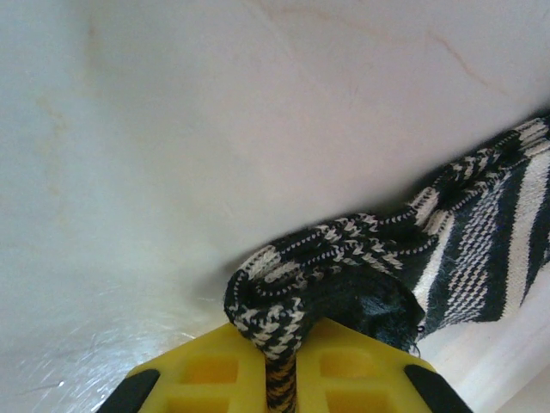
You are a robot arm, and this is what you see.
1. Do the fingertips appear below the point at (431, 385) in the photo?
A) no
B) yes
A)
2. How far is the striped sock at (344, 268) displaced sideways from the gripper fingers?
right by 14 millimeters
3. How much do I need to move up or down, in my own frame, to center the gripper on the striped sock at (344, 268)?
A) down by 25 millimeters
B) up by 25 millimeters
B)
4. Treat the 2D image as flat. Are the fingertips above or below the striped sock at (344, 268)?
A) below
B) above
A)
